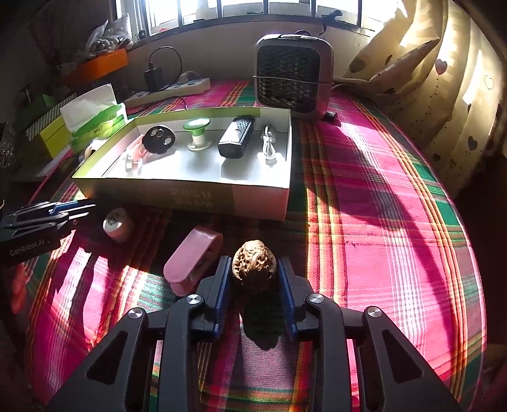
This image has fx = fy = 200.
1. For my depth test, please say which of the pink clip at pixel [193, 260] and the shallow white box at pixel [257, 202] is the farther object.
shallow white box
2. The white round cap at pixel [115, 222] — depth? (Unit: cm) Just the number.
13.5
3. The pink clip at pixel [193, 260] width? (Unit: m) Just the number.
0.024
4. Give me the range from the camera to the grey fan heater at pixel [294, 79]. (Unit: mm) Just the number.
216
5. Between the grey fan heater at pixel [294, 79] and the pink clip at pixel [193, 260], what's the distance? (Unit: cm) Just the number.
25.2
